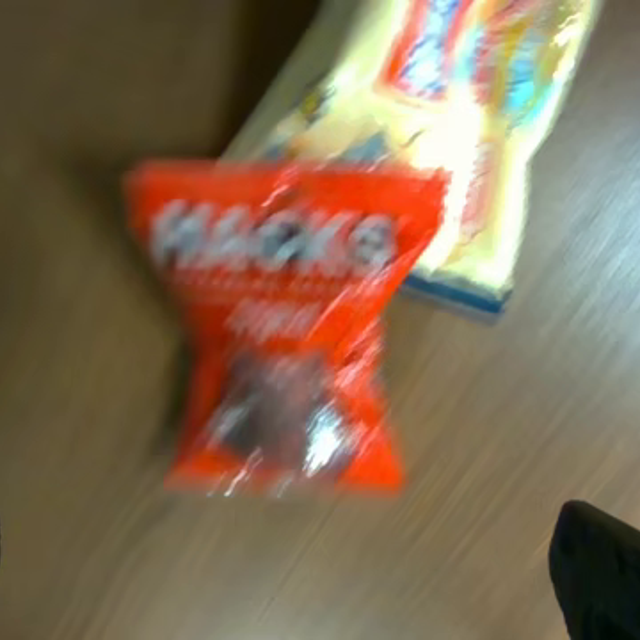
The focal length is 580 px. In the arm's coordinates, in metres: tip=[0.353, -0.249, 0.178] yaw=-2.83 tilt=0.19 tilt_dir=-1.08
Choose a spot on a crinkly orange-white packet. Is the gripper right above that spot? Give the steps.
Crinkly orange-white packet: at (283, 246)
Where the gripper would land: (285, 322)
Offset right in the picture ≈ -0.001 m
Offset up in the picture ≈ 0.031 m
Picture right, in the arm's axes = (cos(yaw), sin(yaw)) = (cos(-2.83), sin(-2.83)) = (-0.952, -0.307)
Picture up, in the arm's axes = (-sin(yaw), cos(yaw)) = (0.307, -0.952)
Move = offset right × picture right + offset up × picture up = -0.001 × (-0.952, -0.307) + 0.031 × (0.307, -0.952) = (0.010, -0.029) m
Target = tip + move = (0.353, -0.249) + (0.010, -0.029) = (0.363, -0.278) m
Distance to move = √(0.010² + (-0.029)²) = 0.031 m
Lined up (within 0.02 m)? 0.031 ≥ 0.02, so no
